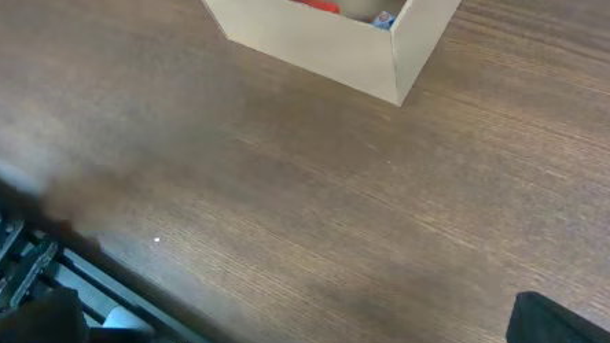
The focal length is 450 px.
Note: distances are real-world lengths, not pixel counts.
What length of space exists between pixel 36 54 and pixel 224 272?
36.5cm

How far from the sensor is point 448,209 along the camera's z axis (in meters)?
0.337

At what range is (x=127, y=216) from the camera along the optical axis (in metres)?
0.404

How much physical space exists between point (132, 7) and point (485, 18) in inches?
14.86

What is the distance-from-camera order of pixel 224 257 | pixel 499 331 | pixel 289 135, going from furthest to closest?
pixel 289 135 → pixel 224 257 → pixel 499 331

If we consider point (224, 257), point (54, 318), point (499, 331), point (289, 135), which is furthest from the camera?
point (289, 135)

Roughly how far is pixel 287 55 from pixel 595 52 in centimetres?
25.2

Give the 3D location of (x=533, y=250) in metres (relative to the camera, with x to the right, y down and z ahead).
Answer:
(0.159, 0.054, 0.313)

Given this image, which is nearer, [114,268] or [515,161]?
[515,161]

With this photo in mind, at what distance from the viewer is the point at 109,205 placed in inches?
16.25

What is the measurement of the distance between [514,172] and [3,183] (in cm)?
48.3

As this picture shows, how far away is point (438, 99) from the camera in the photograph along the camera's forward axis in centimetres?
36.8

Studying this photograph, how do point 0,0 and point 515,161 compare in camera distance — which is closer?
point 515,161

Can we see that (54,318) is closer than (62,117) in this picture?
Yes

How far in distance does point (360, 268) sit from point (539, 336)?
0.837ft

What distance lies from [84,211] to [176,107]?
130mm

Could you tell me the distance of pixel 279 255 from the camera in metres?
0.356

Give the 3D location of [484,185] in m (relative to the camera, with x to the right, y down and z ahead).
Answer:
(0.134, 0.010, 0.336)

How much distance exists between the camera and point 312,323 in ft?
1.093

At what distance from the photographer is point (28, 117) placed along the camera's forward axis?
47.8 centimetres

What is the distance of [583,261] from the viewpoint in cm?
30.4

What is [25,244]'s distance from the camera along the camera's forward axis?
0.398 m

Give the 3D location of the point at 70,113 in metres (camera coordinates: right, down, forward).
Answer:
(-0.249, -0.062, 0.465)
